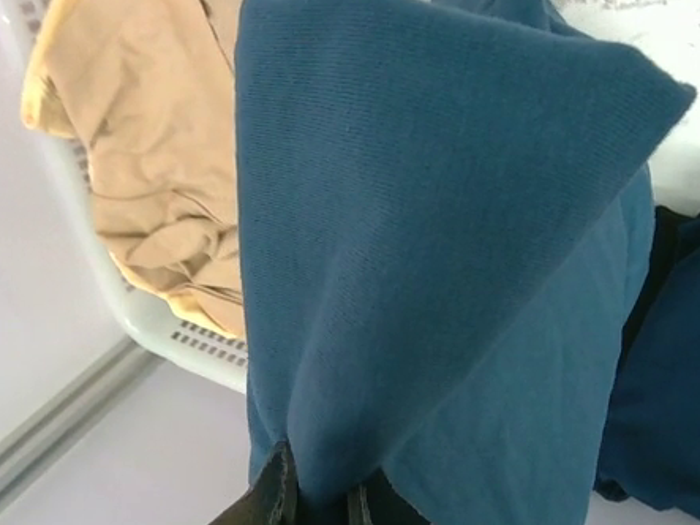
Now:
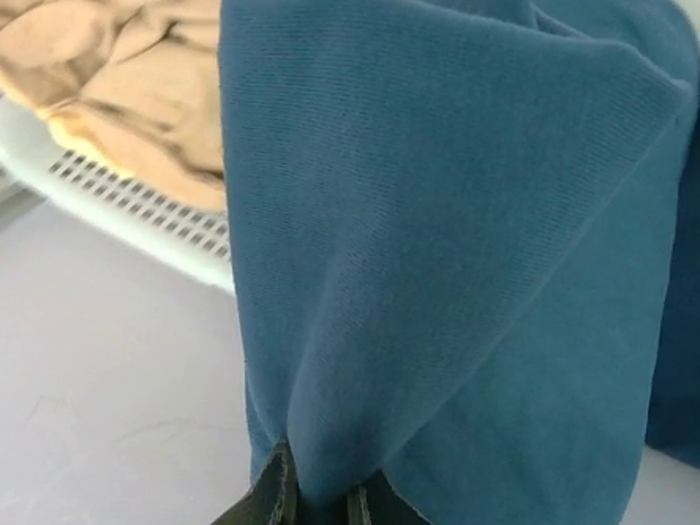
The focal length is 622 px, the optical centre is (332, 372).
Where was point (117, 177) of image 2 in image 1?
[224, 338]
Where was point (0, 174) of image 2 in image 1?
[133, 345]
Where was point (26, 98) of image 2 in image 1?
[150, 286]
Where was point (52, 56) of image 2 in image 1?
[172, 258]
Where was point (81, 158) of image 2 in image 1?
[194, 326]
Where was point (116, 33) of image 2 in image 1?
[219, 239]
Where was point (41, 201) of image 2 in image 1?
[163, 360]
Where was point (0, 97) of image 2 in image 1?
[133, 289]
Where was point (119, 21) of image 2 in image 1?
[221, 231]
